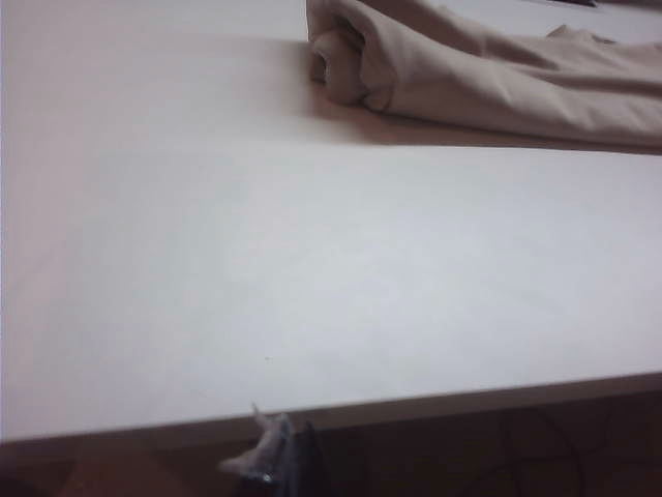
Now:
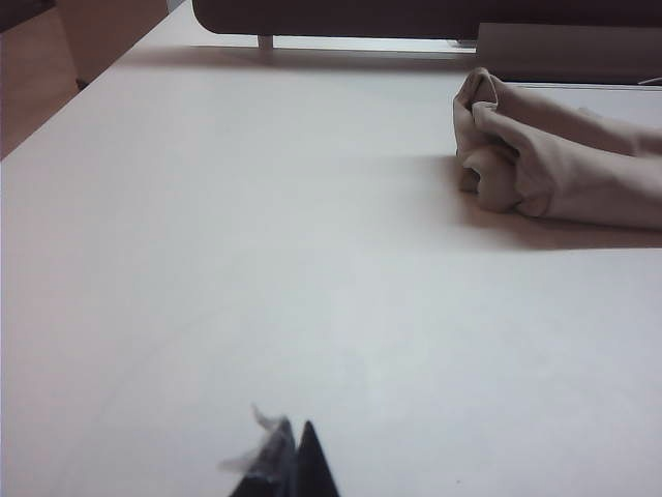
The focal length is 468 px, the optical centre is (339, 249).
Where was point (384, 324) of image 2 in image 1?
[212, 214]
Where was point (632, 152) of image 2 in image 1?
[478, 53]
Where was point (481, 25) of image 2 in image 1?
out of view
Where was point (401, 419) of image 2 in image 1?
[220, 306]
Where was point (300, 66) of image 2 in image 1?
out of view
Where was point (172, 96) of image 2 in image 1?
out of view
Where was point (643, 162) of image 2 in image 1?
[484, 61]
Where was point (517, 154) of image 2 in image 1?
[362, 40]
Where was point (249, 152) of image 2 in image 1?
[67, 19]
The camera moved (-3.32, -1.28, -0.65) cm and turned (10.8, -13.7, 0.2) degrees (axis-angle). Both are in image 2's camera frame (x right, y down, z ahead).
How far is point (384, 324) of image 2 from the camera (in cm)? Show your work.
Match in image 1: (212, 214)
Lens distortion: small
With the camera's turn undone = (212, 214) rotated by (-10.8, 13.7, -0.2) degrees = (327, 303)
Shift in x = 327 − 384 = -57 px
Pixels from centre = 327 − 339 = -12 px
Depth = (focal length × move right − pixels from centre × move ahead) ÷ shift = (468 × (-3.32) − (-12) × (-0.65)) ÷ (-57) = (-1553.76 − 7.8) ÷ (-57) = -1561.56 ÷ (-57) = 27.4 cm
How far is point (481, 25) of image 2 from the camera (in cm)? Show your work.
Match in image 1: out of view, so can't triangulate
Depth ≈ 67.6 cm
